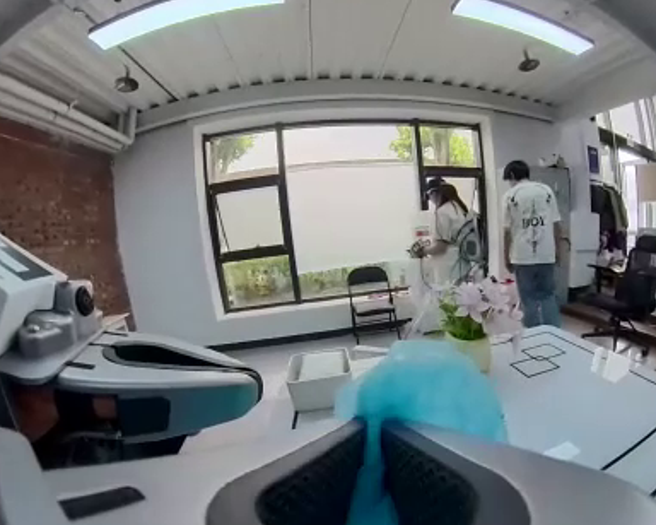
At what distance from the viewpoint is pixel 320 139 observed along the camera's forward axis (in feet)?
10.19

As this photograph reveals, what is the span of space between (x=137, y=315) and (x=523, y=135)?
5.57 metres

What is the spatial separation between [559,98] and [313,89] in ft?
10.68

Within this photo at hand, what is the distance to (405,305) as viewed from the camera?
2984 millimetres

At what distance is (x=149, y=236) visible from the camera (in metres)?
2.87

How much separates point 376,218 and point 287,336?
5.891 ft

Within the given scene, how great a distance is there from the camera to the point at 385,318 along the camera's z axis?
9.740 ft

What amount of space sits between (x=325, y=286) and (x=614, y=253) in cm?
442.9

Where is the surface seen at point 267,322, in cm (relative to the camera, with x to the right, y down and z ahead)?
(-72.4, 68.9, 300.7)

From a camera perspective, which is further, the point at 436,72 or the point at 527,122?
the point at 527,122

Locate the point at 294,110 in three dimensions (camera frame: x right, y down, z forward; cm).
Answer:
(-41.4, -170.6, 278.5)

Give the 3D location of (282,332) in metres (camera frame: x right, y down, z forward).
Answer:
(-0.552, 0.819, 3.021)

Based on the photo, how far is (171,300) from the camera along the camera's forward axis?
2938 mm

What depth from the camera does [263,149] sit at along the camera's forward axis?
3114 mm

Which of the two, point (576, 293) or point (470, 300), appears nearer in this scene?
point (470, 300)

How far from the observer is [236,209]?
3.20 m

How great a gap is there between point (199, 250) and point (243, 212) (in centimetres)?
69.5

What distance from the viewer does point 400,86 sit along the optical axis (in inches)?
104.07

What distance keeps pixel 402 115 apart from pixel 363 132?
0.54 metres

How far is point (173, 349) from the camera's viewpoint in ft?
0.50

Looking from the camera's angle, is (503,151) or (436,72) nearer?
(436,72)
